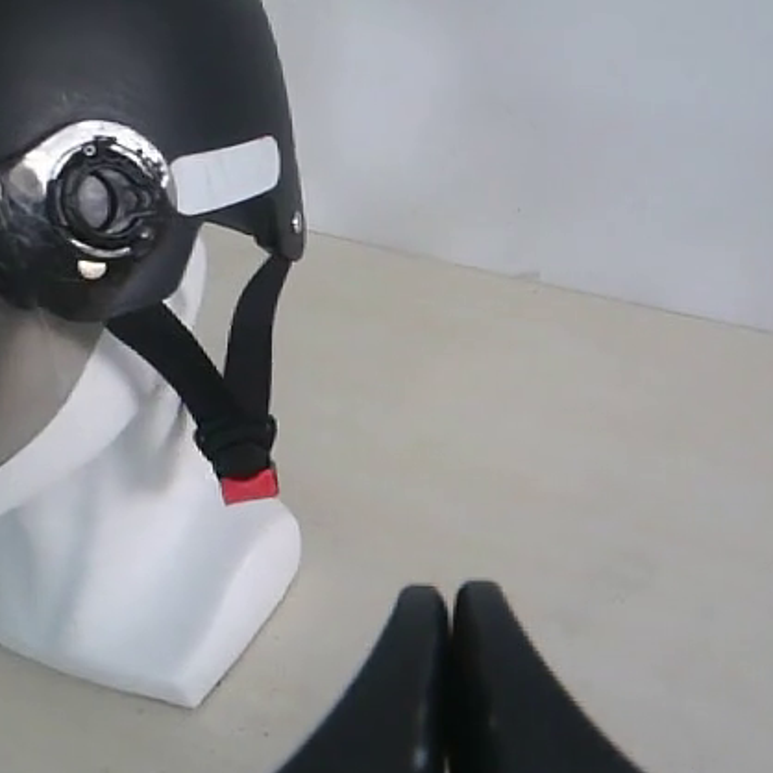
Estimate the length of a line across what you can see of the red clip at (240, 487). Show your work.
Physical size: about 2.3 cm
Edge pixels: (221, 491), (275, 482)
Size in pixels = sqrt((275 - 221)^2 + (491 - 482)^2) = 55 px
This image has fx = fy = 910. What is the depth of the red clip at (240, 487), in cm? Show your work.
Distance from the camera = focal length * physical size / size in pixels = 910 * 2.3 / 55 = 38.1 cm
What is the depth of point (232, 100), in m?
0.332
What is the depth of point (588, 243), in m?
0.755
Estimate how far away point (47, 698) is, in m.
0.498
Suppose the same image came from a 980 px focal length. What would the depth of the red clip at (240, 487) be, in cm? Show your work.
Distance from the camera = focal length * physical size / size in pixels = 980 * 2.3 / 55 = 41.0 cm
